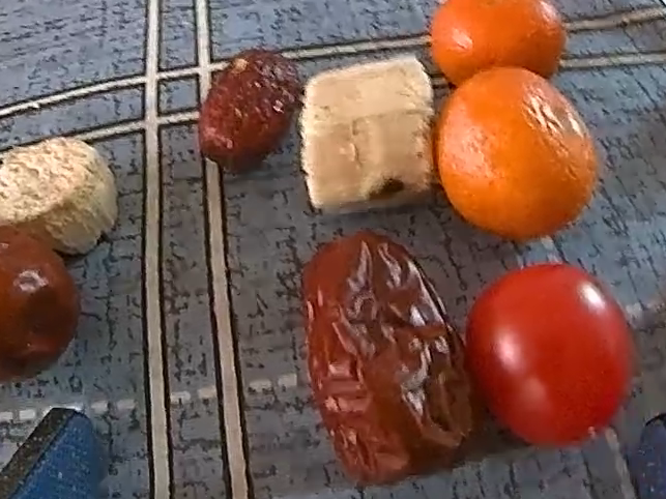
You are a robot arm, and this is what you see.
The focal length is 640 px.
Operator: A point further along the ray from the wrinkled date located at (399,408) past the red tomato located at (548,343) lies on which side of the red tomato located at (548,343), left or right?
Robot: Right.
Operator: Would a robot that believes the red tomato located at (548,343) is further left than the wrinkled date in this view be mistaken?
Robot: Yes.
